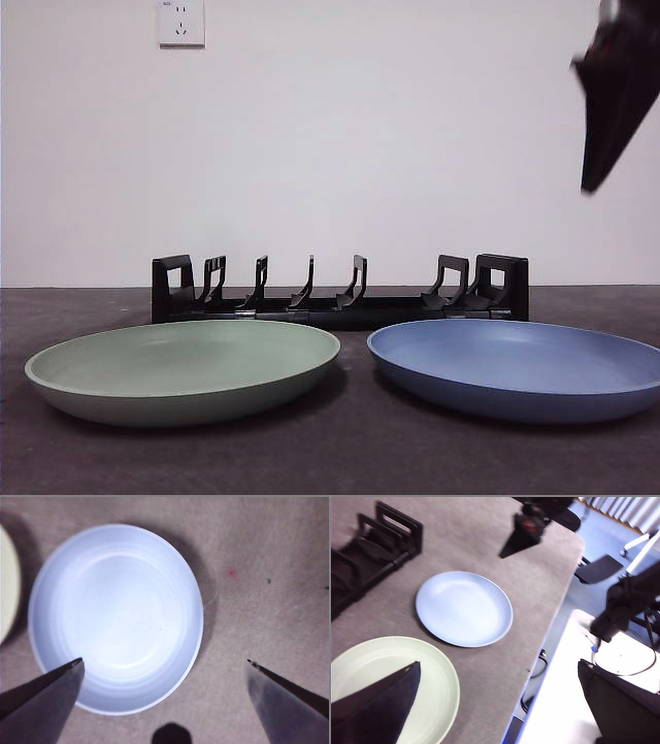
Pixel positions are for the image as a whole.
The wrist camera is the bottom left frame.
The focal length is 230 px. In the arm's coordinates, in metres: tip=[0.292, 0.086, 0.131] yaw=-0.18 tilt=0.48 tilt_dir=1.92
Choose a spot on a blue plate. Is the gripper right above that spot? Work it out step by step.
Blue plate: pixel (116, 618)
Going straight down, the gripper lands at: (193, 649)
Gap right in the picture ≈ -0.094 m
Gap up in the picture ≈ 0.032 m
Picture right, in the arm's axes = (cos(yaw), sin(yaw)) = (cos(-0.18), sin(-0.18)) = (0.984, -0.179)
Picture up, in the arm's axes = (-sin(yaw), cos(yaw)) = (0.179, 0.984)
Move = gap right × picture right + gap up × picture up = -0.094 × (0.984, -0.179) + 0.032 × (0.179, 0.984) = (-0.087, 0.048) m
New position = tip + move = (0.292, 0.086) + (-0.087, 0.048) = (0.205, 0.134) m
Length of the move = √((-0.087)² + 0.048²) = 0.099 m
Lined up (within 0.02 m)? 0.099 ≥ 0.02, so no
